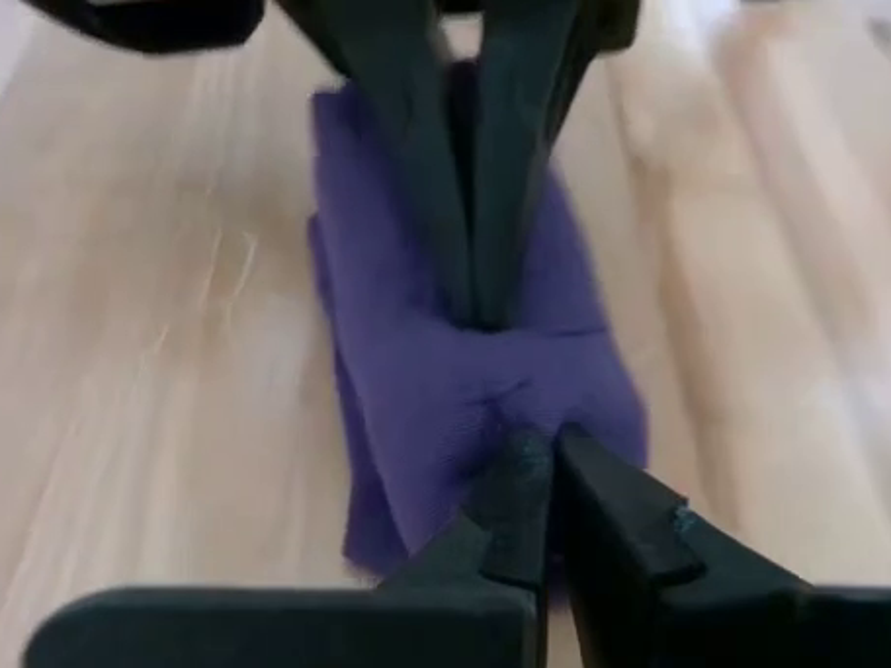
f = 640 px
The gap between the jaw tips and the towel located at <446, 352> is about 0.03 meters.
